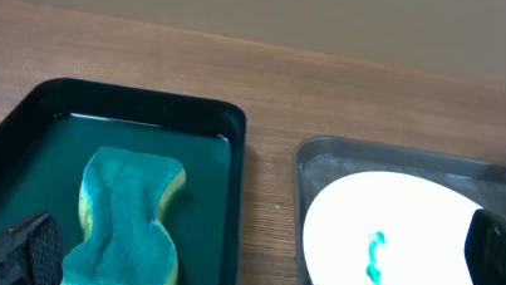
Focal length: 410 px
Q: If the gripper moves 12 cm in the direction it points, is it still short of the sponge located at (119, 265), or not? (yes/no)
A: No.
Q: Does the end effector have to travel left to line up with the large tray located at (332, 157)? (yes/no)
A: No.
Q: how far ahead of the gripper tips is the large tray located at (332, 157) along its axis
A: Approx. 26.4 cm.
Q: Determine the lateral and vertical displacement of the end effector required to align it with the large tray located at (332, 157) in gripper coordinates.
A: 6.7 cm to the right and 16.7 cm down.
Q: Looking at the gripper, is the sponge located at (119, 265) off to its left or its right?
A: Left.
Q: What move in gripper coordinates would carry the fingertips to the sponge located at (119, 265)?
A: 8.3 cm to the left, 12.3 cm down and 9.5 cm forward.
